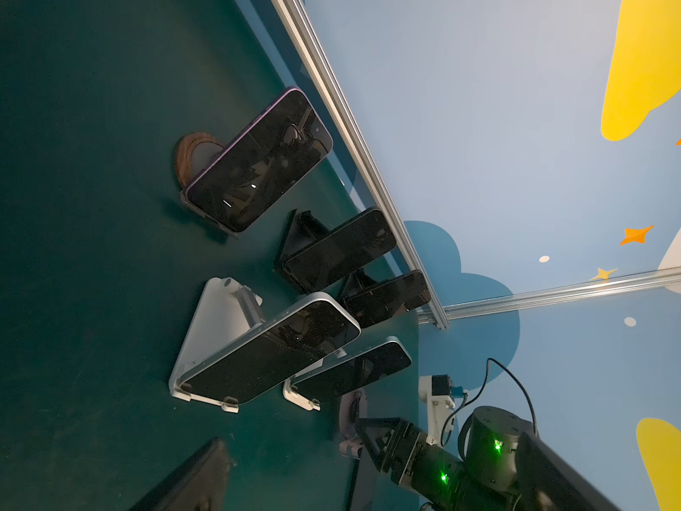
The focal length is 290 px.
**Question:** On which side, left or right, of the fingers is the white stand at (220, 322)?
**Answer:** Left, judging by the image.

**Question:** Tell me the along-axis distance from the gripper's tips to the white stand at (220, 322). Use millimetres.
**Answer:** The white stand at (220, 322): 167 mm.

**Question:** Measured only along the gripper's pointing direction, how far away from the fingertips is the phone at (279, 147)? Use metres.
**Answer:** 0.228 m.

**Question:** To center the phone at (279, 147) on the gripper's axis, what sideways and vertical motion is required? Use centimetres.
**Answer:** It's 8.8 cm left and 6.4 cm up in the gripper's frame.

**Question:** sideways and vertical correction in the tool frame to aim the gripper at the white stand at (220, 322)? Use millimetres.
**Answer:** Move 149 mm left and 79 mm down.

